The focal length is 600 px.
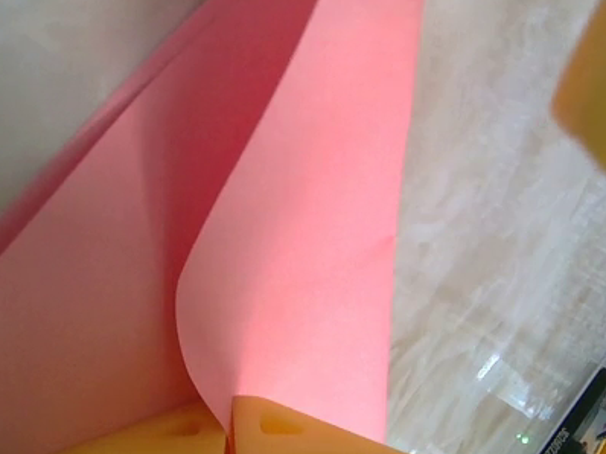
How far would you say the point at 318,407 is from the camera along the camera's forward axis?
11.6 centimetres

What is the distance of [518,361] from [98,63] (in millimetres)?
235

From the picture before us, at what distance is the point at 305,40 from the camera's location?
0.069 meters

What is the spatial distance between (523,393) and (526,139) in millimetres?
188

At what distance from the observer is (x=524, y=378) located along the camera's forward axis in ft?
0.923

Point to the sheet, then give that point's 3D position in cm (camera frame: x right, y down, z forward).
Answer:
[311, 215], at (0.1, -0.2, 8.5)

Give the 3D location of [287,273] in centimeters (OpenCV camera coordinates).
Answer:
(-0.2, 0.7, 8.7)

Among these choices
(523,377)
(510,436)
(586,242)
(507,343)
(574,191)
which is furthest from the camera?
(510,436)

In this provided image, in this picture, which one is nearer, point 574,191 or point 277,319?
point 277,319

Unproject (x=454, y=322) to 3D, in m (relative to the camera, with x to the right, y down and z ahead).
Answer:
(0.039, 0.025, 0.165)

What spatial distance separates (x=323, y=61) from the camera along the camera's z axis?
0.073 metres

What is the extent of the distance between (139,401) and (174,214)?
0.088ft

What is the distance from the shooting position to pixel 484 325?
190mm

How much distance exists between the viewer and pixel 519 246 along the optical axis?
181 mm

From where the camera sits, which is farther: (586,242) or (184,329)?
(586,242)

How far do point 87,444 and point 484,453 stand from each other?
257 millimetres

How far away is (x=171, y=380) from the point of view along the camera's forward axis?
7.9 cm

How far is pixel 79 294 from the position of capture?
0.061 meters
